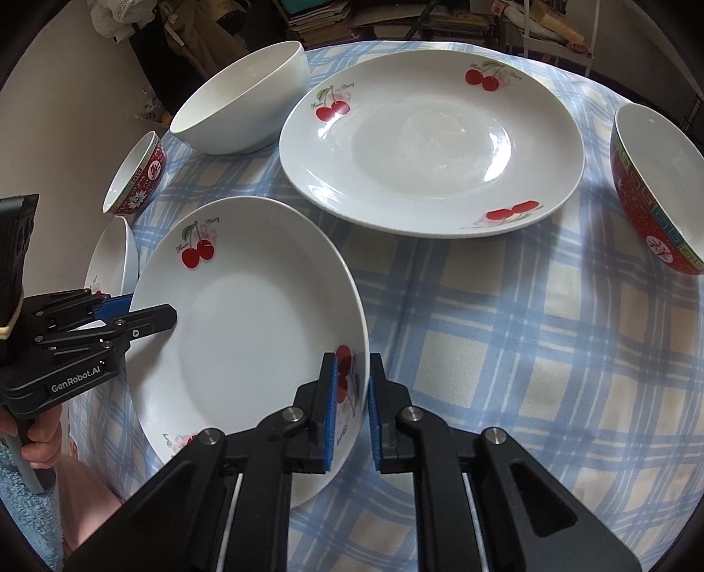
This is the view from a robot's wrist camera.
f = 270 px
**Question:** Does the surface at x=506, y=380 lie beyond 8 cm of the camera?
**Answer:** yes

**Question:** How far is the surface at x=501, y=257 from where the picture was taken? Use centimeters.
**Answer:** The depth is 11.6 cm.

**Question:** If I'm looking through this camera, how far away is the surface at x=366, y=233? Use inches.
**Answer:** About 5.7 in.

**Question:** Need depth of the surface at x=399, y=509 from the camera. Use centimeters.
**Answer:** I'd estimate 10.0 cm.

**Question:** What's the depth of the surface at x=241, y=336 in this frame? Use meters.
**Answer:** Close to 0.152 m.

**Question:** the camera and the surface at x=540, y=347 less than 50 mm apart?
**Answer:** no

